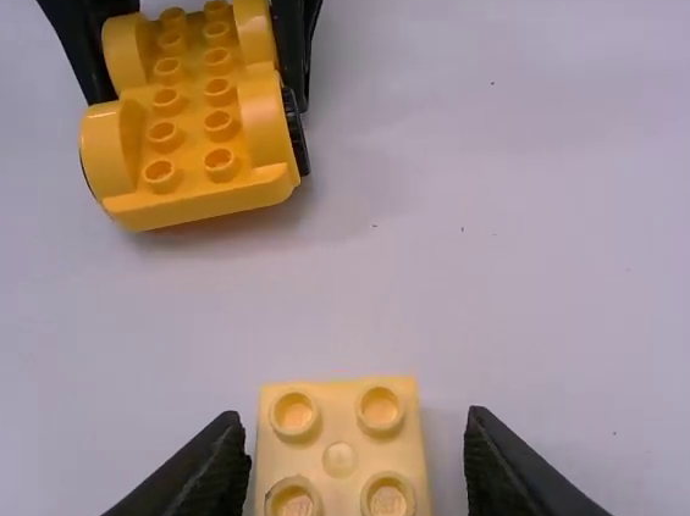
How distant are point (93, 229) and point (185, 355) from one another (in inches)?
2.30

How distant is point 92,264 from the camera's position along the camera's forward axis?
0.144 metres

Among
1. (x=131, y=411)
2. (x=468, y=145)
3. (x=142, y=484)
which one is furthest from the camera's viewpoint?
(x=468, y=145)

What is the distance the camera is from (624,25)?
20.5 centimetres

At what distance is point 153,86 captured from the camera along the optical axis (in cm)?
15.3

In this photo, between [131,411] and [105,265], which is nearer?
[131,411]

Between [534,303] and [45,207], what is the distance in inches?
6.14

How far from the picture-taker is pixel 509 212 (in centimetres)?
14.6

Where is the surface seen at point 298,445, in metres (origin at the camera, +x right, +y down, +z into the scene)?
(-0.008, 0.034, 0.087)

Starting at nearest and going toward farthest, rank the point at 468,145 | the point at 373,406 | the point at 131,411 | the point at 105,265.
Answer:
the point at 373,406 < the point at 131,411 < the point at 105,265 < the point at 468,145

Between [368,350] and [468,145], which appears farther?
[468,145]

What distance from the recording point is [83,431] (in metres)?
0.114

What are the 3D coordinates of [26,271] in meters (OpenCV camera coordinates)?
(-0.096, 0.004, 0.144)

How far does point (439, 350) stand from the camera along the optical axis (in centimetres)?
12.1

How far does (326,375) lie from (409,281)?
0.116 feet

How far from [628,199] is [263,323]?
0.384ft

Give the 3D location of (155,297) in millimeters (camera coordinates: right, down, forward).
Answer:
(-53, 11, 136)

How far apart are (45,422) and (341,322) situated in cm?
7.6

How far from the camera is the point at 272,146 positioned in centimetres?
12.8

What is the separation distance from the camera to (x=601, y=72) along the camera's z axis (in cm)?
18.6

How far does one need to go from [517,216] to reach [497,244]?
1.3 centimetres

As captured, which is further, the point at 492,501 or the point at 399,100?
the point at 399,100

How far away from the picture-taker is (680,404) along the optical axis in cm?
10.9
